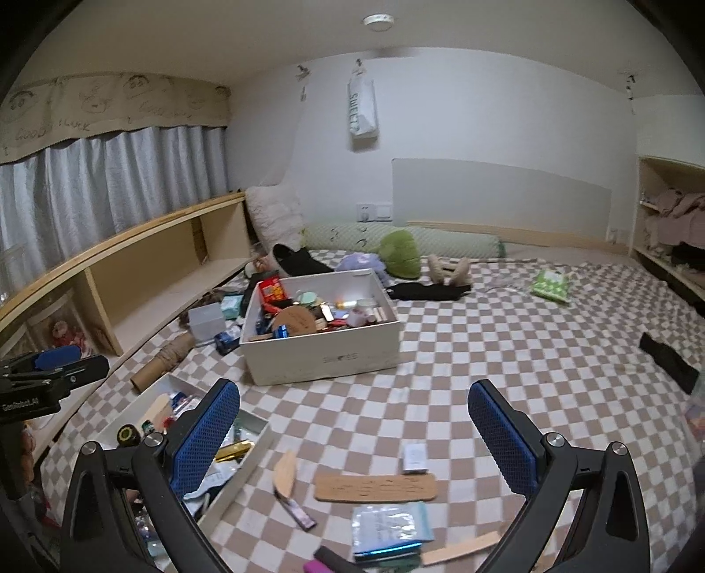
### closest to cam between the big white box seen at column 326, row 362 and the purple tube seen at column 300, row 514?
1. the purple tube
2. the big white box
1. the purple tube

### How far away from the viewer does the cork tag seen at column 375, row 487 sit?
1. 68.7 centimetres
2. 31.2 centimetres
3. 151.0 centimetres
2. 31.2 centimetres

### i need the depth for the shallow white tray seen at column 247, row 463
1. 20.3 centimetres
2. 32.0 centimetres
2. 32.0 centimetres

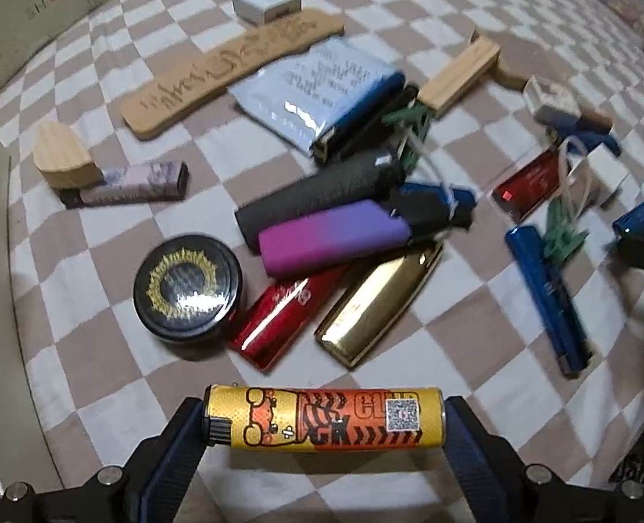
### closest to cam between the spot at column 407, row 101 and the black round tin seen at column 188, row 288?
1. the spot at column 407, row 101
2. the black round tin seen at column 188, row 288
2. the black round tin seen at column 188, row 288

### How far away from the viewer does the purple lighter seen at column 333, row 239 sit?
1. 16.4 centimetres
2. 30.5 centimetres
1. 16.4 centimetres

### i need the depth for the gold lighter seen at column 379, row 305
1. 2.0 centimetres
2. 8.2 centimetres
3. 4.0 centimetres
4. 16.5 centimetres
4. 16.5 centimetres

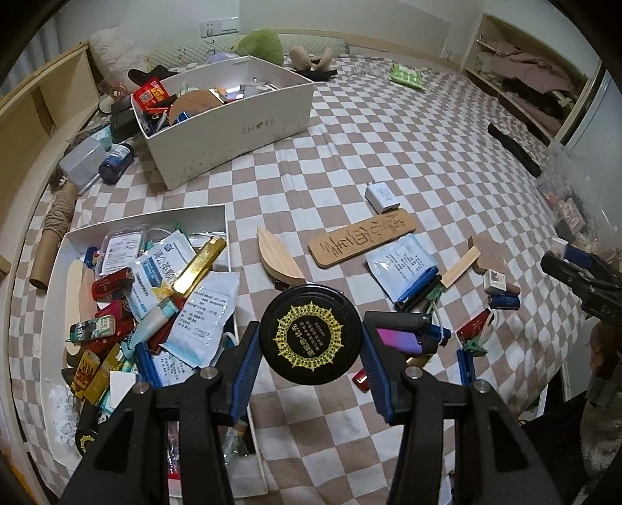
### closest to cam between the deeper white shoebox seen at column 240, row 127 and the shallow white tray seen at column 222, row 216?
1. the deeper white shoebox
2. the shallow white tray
2. the shallow white tray

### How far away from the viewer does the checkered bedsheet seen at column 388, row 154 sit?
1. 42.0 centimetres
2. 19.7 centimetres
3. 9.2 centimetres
1. 42.0 centimetres

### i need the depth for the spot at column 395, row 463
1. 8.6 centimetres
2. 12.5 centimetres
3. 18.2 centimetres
3. 18.2 centimetres

